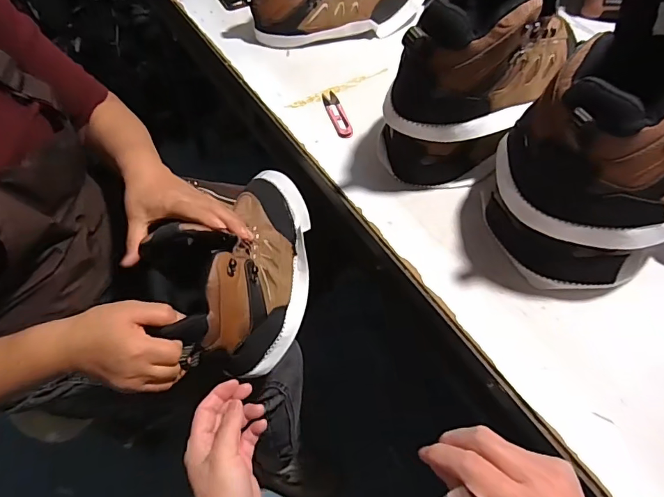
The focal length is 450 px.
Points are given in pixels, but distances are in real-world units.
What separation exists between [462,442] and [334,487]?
0.871m

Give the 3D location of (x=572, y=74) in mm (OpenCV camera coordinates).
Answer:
(194, -143, 372)

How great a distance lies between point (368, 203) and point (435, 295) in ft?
0.458

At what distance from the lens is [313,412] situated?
3.669 feet

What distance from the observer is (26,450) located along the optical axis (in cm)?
102.4

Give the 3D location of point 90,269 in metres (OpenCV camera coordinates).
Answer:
(-0.333, 0.028, 0.594)

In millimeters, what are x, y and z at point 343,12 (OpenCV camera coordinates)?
(16, -387, 707)

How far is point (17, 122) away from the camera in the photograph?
504 millimetres

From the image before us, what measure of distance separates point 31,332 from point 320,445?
81.7 centimetres

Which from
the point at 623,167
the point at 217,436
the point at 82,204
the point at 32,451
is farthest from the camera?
the point at 32,451

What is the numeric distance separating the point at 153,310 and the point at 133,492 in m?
0.756

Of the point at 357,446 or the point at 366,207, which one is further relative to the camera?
the point at 357,446

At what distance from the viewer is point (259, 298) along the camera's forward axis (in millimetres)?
509

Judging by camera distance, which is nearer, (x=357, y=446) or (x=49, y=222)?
(x=49, y=222)

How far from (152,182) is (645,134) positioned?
472 millimetres

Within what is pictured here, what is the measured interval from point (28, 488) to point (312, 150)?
3.379ft

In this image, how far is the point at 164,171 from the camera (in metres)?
0.543

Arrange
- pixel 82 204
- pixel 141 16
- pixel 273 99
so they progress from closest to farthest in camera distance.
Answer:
pixel 82 204 → pixel 273 99 → pixel 141 16

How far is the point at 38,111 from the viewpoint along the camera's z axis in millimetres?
526

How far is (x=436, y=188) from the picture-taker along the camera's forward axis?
1.845 feet

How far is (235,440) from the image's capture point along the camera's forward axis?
39.4 cm

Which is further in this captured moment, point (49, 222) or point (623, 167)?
point (49, 222)

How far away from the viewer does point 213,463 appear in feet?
1.252
